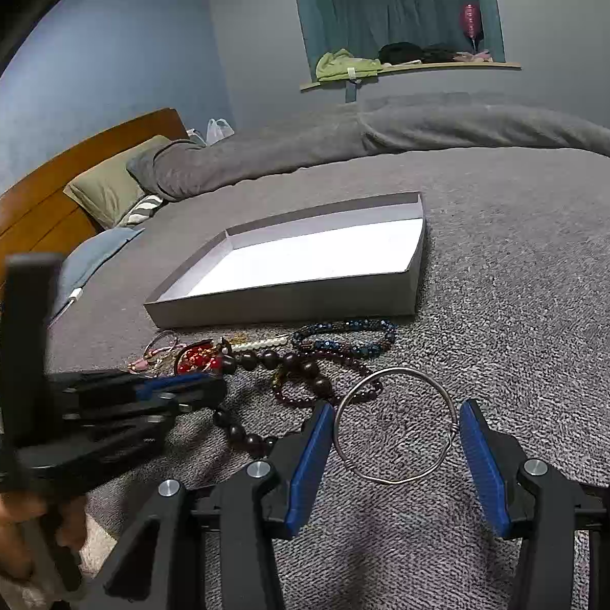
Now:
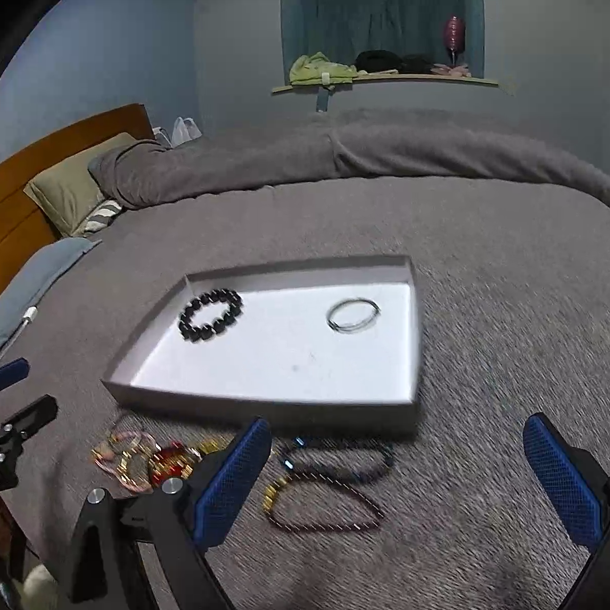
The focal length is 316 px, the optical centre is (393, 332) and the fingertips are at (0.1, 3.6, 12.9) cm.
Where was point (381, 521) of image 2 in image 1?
[378, 391]
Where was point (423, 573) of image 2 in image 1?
[415, 444]
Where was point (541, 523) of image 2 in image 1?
[544, 401]
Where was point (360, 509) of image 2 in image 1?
[360, 381]
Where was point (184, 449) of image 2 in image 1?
[210, 344]
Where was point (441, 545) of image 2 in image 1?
[435, 414]
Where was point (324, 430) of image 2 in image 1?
[334, 317]
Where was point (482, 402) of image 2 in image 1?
[480, 290]
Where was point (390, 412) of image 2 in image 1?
[391, 293]
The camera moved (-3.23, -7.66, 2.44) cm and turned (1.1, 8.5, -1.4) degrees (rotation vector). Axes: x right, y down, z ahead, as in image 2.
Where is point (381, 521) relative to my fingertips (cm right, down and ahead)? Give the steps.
In image 1: (378, 391)
Lens distortion: too large to triangulate
Depth by eye: about 16.9 cm
Right of the camera: about -0.8 cm
Down from the camera: about 11.6 cm
Offset = (right, down, depth) - fingertips = (-0.8, 11.6, 16.9) - (0.1, 3.6, 12.9) = (-0.9, 8.0, 4.0) cm
Between the fingers? no
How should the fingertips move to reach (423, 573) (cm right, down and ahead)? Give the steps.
In image 1: (415, 444)
Lens distortion: too large to triangulate
Depth by eye: about 14.6 cm
Right of the camera: about 1.7 cm
Down from the camera: about 14.4 cm
Offset = (right, down, depth) - fingertips = (1.7, 14.4, 14.6) - (0.1, 3.6, 12.9) = (1.6, 10.8, 1.7) cm
Between the fingers? no
